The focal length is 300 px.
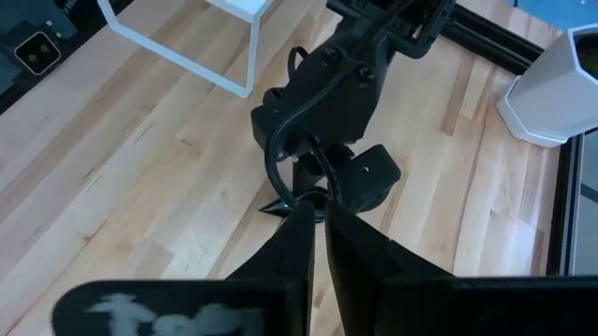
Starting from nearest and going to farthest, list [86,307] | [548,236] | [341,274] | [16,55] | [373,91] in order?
[86,307] → [341,274] → [373,91] → [16,55] → [548,236]

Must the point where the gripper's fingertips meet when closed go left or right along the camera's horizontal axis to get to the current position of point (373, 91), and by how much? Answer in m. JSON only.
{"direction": "right", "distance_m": 0.038}

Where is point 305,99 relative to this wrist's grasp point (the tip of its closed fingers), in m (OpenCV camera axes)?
(-0.005, -0.064, 0.100)

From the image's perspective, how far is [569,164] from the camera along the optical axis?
0.48m

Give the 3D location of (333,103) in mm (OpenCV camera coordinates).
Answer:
(25, -43, 207)

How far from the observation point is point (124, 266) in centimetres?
33.1

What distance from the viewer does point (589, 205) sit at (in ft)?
1.50

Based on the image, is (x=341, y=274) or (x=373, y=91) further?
(x=373, y=91)

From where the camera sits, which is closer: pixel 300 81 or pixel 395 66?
pixel 300 81

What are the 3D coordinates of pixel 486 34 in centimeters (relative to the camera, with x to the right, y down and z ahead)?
(35.3, -24.6, 56.1)

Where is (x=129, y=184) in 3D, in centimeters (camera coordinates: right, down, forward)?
(-20.1, 2.2, 36.4)

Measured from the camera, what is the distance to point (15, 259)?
31.5 centimetres

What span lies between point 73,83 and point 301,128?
352 mm

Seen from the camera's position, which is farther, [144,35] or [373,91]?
[144,35]

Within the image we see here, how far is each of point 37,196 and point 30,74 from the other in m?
0.16

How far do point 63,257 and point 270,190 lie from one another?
0.779ft

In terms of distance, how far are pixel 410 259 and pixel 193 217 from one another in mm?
335

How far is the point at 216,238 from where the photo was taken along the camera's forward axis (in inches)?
14.11

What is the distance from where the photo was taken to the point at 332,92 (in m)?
0.20

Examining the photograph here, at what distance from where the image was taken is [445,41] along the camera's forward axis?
1.824 ft

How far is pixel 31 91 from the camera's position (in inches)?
15.12

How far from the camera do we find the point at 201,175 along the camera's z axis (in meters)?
0.38

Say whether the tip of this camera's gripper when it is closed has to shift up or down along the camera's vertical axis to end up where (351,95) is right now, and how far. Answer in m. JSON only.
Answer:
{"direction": "up", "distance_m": 0.065}

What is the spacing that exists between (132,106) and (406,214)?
39.5cm

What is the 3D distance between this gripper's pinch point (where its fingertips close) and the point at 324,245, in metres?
0.28

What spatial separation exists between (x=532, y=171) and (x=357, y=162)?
1.227ft

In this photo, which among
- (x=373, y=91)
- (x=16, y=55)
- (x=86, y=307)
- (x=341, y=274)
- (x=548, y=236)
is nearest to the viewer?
(x=86, y=307)
